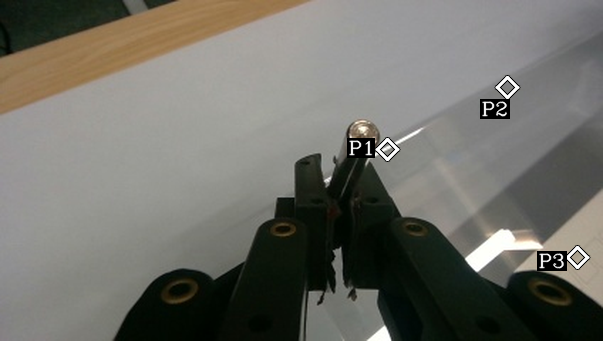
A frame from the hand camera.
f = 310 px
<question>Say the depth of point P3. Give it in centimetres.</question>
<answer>~16 cm</answer>
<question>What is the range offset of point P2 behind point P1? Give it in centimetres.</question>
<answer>~3 cm</answer>
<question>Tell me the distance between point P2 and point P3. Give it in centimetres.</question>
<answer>~12 cm</answer>
